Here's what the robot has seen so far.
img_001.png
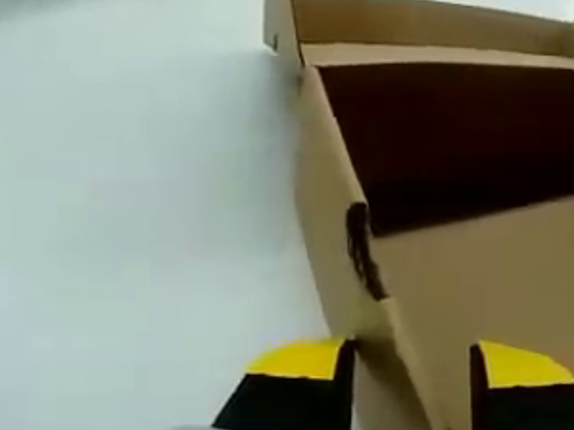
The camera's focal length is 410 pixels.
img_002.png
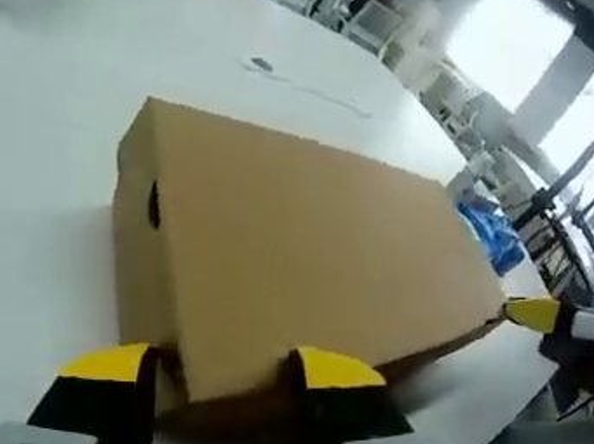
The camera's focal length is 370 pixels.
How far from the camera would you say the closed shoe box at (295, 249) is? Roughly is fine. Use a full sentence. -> The closed shoe box at (295, 249) appears at a camera distance of 16 cm.
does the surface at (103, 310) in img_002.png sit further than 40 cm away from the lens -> No
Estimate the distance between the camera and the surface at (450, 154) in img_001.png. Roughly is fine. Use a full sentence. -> The range from the camera to the surface at (450, 154) in img_001.png is 18 cm.
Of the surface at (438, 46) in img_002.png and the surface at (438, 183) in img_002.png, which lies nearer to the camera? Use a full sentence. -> Comparing the surface at (438, 46) in img_002.png with the surface at (438, 183) in img_002.png, the nearer to the camera is the surface at (438, 183) in img_002.png.
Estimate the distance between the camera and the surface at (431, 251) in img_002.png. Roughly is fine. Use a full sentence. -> The surface at (431, 251) in img_002.png sits 23 cm from the camera.
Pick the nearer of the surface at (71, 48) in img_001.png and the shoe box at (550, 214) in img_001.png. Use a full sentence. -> Between the shoe box at (550, 214) in img_001.png and the surface at (71, 48) in img_001.png, the nearer to the camera turns out to be the shoe box at (550, 214) in img_001.png.
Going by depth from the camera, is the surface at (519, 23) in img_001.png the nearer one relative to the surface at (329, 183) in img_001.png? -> No
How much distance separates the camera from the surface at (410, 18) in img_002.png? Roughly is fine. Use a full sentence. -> The camera is separated from the surface at (410, 18) in img_002.png by 289 cm.
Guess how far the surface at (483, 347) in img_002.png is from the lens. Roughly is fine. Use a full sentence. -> The distance between the lens and the surface at (483, 347) in img_002.png is 39 cm.
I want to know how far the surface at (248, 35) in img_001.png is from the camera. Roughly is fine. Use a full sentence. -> The estimated depth of the surface at (248, 35) in img_001.png from the camera is 30 cm.
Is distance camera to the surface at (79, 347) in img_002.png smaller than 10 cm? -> No
